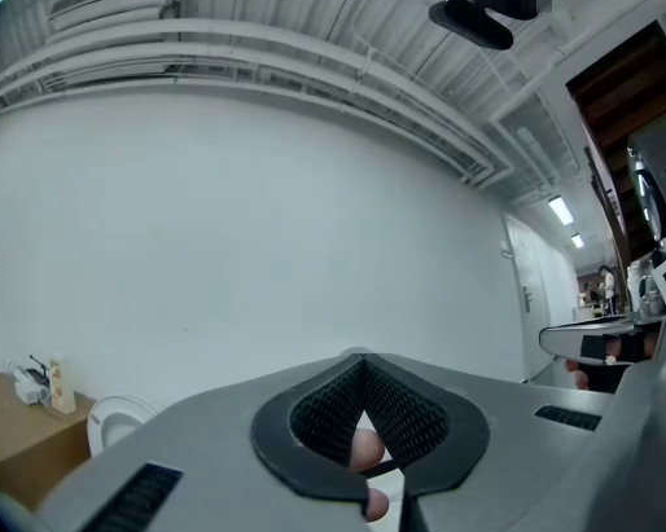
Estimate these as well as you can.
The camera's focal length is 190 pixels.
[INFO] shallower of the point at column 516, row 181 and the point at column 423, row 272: the point at column 423, row 272
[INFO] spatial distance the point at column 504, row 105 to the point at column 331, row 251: 65.2 inches
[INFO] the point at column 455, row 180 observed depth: 61.8 inches
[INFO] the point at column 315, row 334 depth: 33.3 inches
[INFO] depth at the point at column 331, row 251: 38.2 inches
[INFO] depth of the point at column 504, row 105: 33.0 inches
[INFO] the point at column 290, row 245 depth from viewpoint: 36.1 inches
